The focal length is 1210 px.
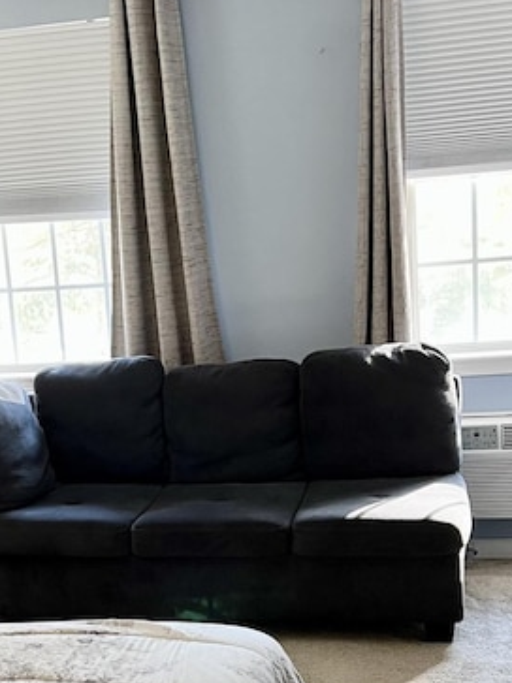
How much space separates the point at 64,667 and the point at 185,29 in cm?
314

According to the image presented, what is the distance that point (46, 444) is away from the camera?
4.60 metres

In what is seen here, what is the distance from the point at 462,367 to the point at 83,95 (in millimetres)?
1865

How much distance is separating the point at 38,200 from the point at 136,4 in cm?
87

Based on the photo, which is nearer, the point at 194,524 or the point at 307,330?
the point at 194,524

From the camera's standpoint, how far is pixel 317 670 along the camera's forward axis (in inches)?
149

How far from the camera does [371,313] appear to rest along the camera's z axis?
4756 mm

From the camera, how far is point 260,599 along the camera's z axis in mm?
4081

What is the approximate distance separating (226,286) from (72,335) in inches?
29.0

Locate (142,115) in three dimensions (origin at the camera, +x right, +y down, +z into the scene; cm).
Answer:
(-45, -87, 478)

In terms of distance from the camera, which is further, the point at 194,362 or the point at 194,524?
the point at 194,362

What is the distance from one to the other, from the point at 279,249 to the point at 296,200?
0.66 feet

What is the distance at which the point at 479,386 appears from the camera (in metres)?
4.89

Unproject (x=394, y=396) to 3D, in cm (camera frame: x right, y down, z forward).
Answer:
(50, 20, 446)

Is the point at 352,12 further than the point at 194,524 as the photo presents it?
Yes

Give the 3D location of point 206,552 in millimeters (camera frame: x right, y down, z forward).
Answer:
(-167, 716, 4062)

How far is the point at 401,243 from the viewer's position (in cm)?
468

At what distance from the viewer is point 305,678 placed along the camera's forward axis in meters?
3.74

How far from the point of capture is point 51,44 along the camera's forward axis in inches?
195

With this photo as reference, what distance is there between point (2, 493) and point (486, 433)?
1868 millimetres

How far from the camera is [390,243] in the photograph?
4.69 m
